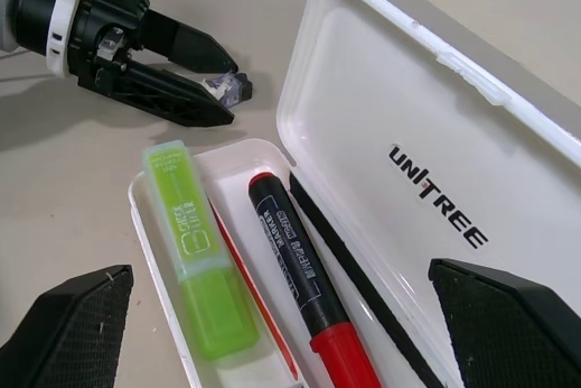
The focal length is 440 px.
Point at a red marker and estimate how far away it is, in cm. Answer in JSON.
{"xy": [310, 297], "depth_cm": 19.2}
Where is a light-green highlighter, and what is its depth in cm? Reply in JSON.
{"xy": [197, 251], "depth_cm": 20.3}
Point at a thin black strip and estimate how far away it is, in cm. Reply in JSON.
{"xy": [365, 297], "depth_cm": 20.3}
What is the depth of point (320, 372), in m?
0.19
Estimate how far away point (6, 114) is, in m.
0.32
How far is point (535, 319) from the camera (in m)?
0.07
